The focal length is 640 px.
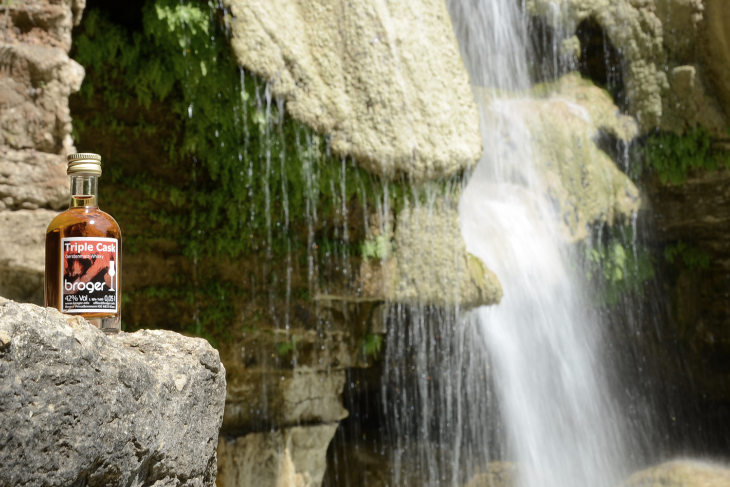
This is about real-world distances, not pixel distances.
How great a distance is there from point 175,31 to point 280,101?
35.6 inches

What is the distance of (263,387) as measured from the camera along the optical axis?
569cm

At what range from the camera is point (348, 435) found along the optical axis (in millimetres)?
7633

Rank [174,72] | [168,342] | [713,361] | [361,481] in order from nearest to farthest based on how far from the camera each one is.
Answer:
[168,342]
[174,72]
[361,481]
[713,361]

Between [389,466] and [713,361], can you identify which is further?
[713,361]

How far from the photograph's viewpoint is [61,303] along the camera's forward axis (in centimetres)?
186

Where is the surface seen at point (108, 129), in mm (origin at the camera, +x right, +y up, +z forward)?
(-1949, 867, 4852)

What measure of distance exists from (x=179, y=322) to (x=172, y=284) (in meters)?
0.31

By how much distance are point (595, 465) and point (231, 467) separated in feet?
14.9

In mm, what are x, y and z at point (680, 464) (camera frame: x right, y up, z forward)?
(3612, -2532, 7312)

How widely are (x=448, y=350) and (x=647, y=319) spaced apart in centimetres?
375

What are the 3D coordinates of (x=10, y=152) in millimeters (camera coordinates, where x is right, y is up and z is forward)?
(-1717, 442, 3098)

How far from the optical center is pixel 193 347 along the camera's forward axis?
184 centimetres

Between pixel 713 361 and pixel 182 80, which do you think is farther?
pixel 713 361

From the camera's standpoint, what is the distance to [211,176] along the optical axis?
5.15 metres

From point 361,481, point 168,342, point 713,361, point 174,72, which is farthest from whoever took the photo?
point 713,361

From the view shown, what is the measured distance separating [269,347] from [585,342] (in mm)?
4338

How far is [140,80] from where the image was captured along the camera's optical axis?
4.81 meters

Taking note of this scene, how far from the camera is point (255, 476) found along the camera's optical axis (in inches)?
215

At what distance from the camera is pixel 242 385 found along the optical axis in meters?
5.55

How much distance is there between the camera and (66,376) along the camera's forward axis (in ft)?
4.43

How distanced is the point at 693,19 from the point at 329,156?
216 inches
